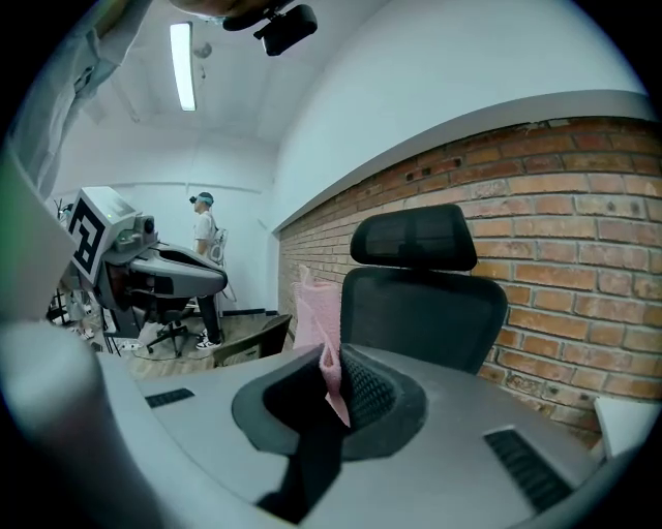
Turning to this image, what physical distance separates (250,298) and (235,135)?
3.291 meters

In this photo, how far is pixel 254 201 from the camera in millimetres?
2686

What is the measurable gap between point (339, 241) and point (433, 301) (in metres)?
0.747

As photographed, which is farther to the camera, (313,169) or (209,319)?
(209,319)

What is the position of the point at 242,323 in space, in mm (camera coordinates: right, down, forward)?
(-1482, 992, 2290)

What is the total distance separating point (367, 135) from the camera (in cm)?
61.8

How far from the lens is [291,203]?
162.3 cm

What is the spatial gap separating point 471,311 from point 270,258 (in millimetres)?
2915

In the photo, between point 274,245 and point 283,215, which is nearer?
point 283,215

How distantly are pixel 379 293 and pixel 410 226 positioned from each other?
0.272 m

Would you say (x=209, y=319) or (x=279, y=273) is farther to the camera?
(x=279, y=273)

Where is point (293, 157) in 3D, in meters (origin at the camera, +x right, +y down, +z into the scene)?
(-0.494, -1.356, 1.732)

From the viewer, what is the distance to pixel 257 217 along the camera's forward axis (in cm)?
272.1

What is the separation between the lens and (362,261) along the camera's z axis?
1.857 ft

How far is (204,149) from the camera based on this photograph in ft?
6.821

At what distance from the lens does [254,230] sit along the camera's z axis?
2.716 meters

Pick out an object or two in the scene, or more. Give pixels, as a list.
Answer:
- pink cloth (313, 311)

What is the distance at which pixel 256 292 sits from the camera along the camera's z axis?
2752 millimetres
